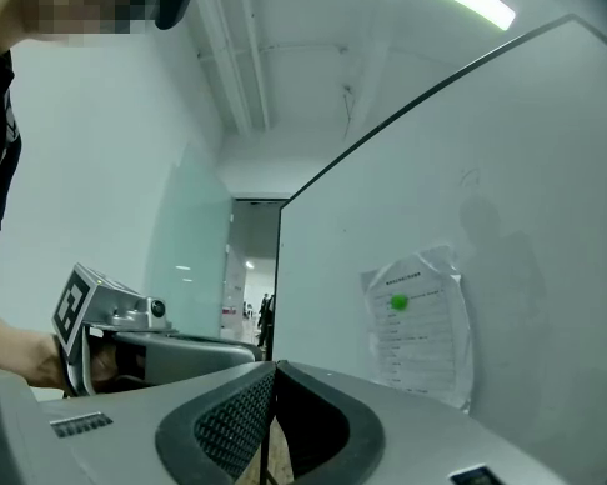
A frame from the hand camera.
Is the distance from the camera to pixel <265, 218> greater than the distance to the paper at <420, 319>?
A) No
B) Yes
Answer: B) Yes
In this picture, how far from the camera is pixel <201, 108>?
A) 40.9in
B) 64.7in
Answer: B) 64.7in
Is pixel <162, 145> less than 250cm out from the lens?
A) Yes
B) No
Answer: A) Yes
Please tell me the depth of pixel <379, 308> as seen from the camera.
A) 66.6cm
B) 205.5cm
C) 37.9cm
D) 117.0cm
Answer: C) 37.9cm
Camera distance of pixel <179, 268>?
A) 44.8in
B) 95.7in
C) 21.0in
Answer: A) 44.8in
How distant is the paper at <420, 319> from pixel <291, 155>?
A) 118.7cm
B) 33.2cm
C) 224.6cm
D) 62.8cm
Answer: C) 224.6cm
